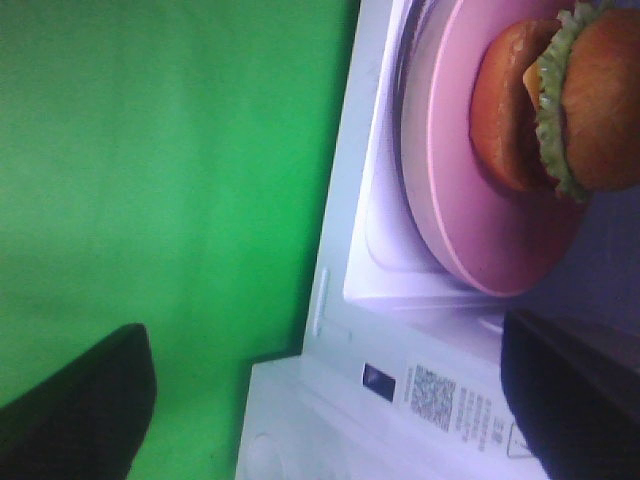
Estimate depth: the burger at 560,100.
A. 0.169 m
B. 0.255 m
B
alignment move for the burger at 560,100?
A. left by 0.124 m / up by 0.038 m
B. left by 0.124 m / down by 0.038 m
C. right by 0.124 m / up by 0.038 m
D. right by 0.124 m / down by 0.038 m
C
